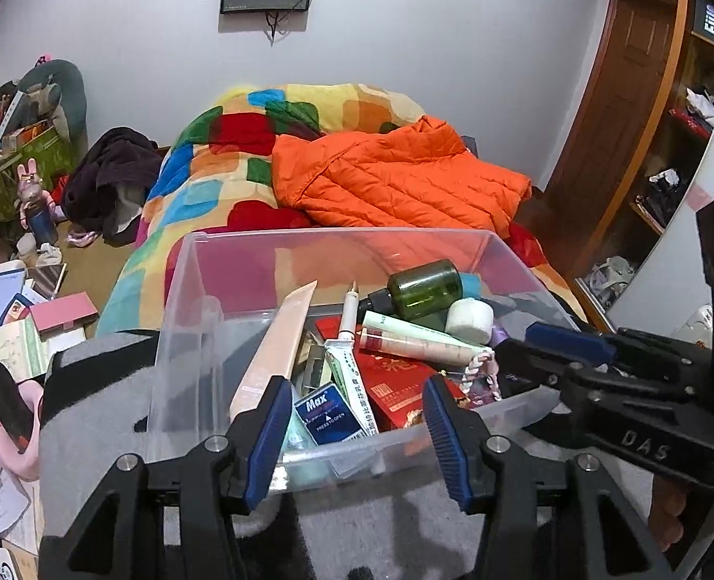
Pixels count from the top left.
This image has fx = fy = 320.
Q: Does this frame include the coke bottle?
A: no
Q: is there a peach tube here
A: yes
Q: At what distance from the camera does the navy box appear, in inches?
A: 6.5 inches
Q: does the green bottle sit further than 6 inches away from the lens
A: yes
